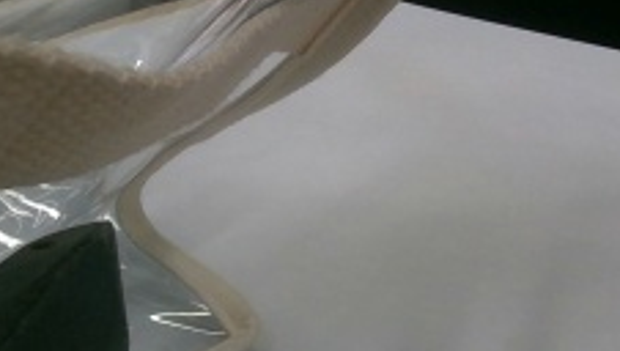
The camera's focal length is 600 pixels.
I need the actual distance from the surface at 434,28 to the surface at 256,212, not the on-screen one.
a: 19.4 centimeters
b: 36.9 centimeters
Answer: b
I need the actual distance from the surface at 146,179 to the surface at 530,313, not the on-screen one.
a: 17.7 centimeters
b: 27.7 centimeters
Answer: a
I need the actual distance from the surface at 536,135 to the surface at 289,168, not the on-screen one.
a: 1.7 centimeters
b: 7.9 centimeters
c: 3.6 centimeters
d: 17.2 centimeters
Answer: d
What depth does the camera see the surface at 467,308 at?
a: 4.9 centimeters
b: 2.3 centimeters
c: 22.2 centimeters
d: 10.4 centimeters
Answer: c
